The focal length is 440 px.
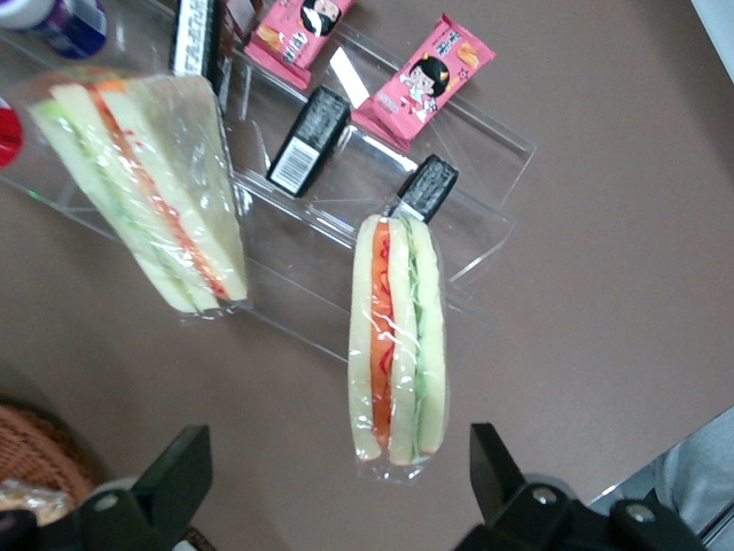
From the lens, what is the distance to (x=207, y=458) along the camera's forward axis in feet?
0.455

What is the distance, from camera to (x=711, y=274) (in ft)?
1.585

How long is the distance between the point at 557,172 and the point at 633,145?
0.283 feet

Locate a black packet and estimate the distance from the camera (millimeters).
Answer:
(427, 189), 305 millimeters

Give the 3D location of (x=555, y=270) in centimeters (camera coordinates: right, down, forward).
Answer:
(19.5, -0.6, 46.9)

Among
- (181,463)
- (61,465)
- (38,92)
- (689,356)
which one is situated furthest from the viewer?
(689,356)

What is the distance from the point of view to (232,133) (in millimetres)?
422

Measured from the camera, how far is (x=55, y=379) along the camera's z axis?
445mm

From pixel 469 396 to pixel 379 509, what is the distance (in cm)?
16.2

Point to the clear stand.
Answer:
[483,235]

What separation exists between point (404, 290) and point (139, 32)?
1.140ft

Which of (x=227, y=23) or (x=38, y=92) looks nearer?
(x=38, y=92)

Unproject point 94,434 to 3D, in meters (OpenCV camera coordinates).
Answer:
(-0.289, 0.165, 0.456)

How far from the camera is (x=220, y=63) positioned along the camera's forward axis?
0.298 meters

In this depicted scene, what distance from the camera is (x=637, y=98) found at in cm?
45.1

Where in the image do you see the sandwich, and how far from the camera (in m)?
(397, 336), 0.234 m

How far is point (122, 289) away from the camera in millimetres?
438

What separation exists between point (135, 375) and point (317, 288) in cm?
20.7

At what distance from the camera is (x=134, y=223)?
0.224 m

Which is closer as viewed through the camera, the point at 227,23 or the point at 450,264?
the point at 227,23
